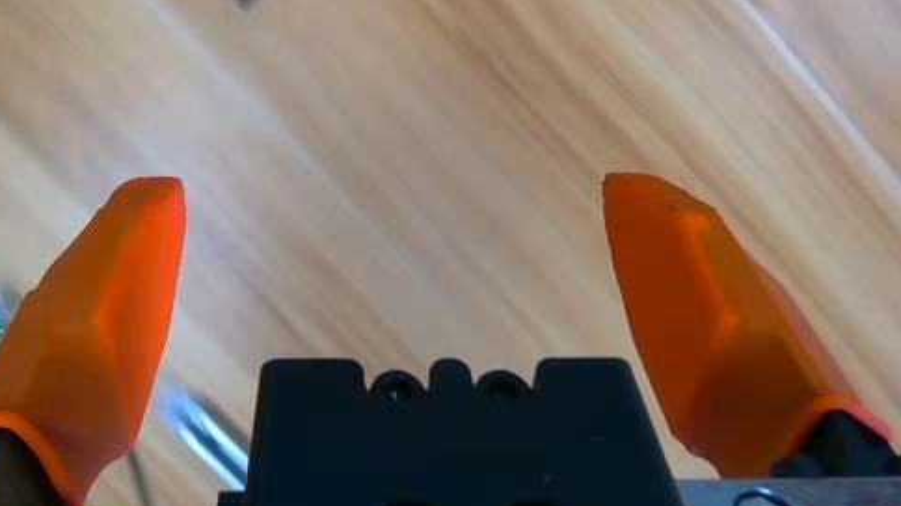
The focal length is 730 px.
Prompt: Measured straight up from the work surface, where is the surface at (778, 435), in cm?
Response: 26.3 centimeters

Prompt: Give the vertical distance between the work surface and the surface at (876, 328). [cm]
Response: 0.0 centimeters

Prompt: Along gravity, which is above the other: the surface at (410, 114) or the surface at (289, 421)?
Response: The surface at (289, 421)

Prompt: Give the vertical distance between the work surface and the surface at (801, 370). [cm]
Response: 26.5 centimeters

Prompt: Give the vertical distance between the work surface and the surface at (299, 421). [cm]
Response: 27.7 centimeters

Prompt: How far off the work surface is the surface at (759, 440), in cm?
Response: 25.9 centimeters

